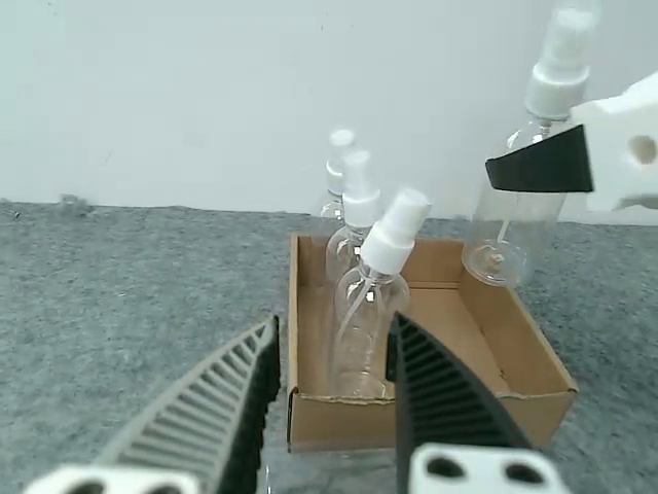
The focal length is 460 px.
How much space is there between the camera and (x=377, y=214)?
267 millimetres

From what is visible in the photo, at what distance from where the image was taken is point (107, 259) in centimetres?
42.8

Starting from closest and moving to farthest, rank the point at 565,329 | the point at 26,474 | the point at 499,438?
the point at 499,438, the point at 26,474, the point at 565,329

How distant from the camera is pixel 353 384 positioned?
0.930 ft

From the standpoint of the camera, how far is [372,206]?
0.263 meters

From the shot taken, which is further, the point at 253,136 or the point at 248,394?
the point at 253,136

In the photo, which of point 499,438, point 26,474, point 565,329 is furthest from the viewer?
point 565,329

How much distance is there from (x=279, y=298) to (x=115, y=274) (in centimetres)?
14.8

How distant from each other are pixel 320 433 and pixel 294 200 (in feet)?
0.993

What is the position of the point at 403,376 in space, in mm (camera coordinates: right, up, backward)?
(18, -29, -107)

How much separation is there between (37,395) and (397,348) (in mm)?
284

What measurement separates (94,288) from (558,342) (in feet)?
1.243

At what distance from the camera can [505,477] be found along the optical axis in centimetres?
7.4

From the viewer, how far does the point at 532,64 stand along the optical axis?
0.442m

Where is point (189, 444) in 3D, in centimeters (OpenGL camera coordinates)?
(-2.4, -3.5, -8.3)

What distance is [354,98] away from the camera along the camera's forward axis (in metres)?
0.455

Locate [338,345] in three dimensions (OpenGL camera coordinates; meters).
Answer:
(0.007, -0.058, -0.280)

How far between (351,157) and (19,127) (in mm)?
381

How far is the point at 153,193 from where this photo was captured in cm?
50.5

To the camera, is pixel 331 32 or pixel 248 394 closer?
pixel 248 394

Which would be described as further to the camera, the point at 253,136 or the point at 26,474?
the point at 253,136

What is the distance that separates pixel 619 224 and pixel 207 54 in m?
0.467

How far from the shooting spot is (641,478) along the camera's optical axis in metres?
0.265
